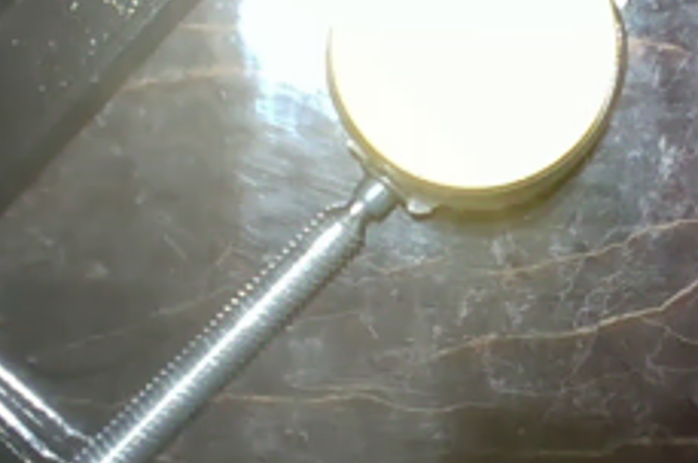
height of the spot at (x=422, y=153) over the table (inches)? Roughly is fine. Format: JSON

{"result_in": 3}

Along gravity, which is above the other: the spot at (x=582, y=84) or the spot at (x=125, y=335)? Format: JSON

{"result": "spot at (x=582, y=84)"}

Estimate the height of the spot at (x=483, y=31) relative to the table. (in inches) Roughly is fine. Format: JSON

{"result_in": 4}

